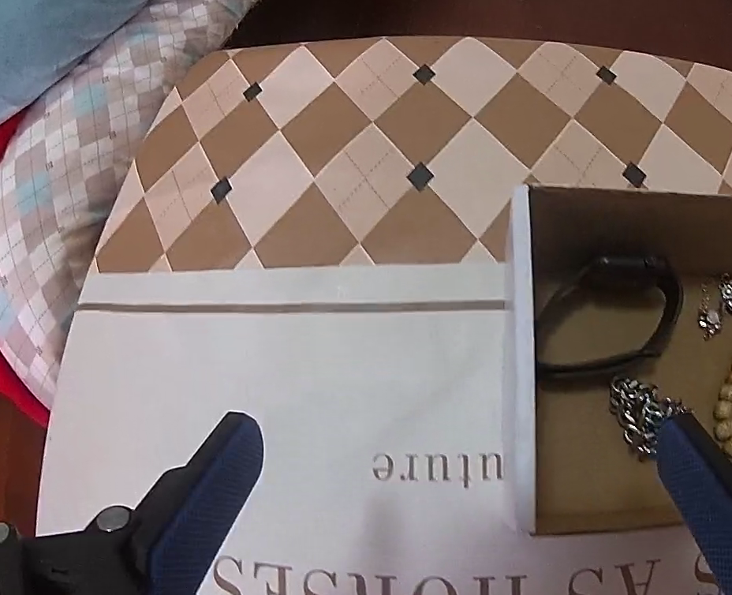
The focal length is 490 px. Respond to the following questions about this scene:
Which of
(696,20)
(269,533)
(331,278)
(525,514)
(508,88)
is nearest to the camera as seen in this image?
(525,514)

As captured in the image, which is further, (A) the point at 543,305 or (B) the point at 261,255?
(B) the point at 261,255

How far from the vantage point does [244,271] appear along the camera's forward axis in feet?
0.841

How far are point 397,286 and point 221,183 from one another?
133mm

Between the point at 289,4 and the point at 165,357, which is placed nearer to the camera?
the point at 165,357

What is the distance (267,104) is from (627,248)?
24.3cm

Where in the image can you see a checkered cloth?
(375,135)

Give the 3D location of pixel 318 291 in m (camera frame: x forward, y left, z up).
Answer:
(0.243, 0.024, 0.003)

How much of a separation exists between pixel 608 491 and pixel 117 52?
47.5 cm

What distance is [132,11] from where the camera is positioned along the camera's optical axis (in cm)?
35.7

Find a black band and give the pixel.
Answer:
(611, 316)

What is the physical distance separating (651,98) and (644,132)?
34 millimetres

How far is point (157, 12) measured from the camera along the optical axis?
0.382m

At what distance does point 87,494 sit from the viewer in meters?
0.224

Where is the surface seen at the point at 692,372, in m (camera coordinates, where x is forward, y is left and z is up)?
(0.186, -0.150, -0.037)

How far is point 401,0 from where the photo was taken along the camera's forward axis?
1.017 meters

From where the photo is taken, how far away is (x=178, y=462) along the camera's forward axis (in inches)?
8.76

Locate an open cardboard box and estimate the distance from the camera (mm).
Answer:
(520, 364), 139 mm

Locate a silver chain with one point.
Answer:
(643, 411)

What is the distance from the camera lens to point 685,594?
150mm

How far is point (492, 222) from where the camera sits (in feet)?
0.783
